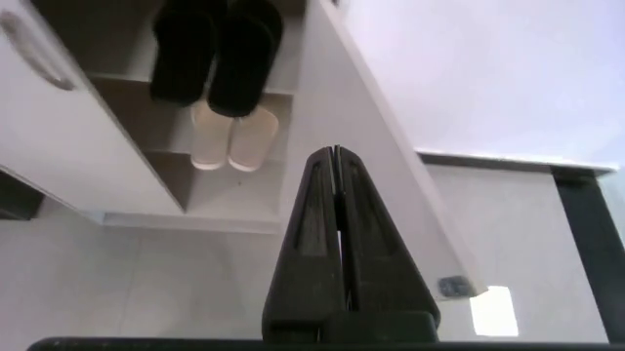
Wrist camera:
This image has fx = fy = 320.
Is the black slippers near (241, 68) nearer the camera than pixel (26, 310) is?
yes
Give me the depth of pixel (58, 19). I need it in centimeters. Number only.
47.6
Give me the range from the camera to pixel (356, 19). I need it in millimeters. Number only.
572
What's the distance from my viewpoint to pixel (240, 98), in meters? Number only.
0.456
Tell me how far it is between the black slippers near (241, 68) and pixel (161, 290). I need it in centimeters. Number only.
71.2
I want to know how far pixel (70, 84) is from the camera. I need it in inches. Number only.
12.7
